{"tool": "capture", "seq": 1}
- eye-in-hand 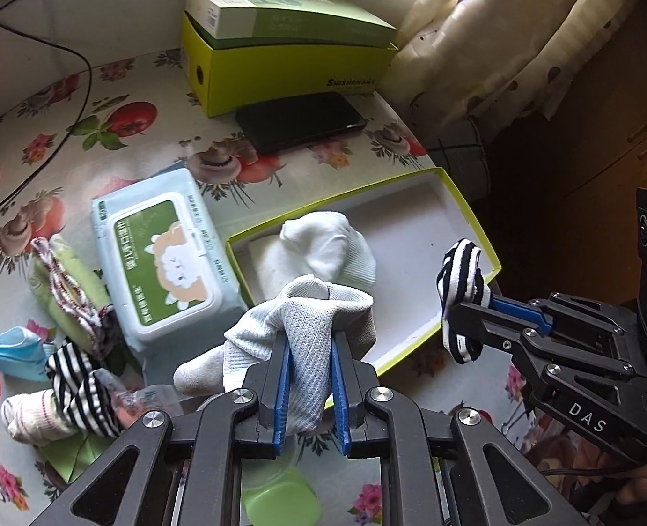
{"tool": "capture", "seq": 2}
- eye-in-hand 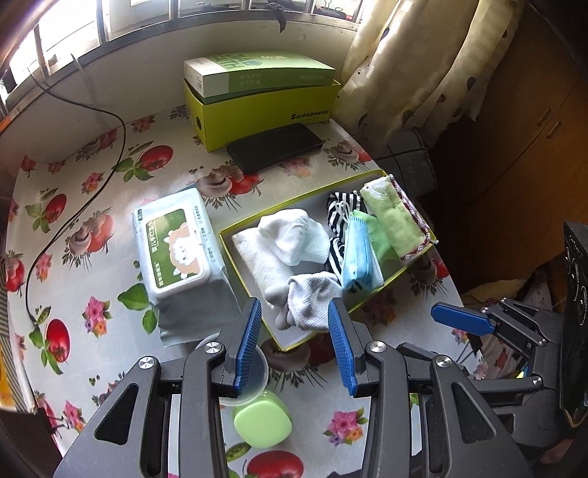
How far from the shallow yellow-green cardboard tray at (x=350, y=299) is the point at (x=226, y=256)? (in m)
0.150
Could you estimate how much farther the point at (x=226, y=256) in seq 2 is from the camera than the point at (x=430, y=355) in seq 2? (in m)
0.134
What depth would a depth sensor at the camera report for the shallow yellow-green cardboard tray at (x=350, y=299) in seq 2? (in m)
0.250
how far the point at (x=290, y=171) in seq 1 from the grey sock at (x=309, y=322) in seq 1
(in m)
0.232
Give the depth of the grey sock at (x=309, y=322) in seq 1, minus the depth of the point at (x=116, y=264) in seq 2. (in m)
-0.135
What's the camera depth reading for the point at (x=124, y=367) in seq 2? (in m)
0.192
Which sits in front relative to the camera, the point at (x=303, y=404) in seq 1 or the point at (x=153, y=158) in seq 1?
point at (x=303, y=404) in seq 1
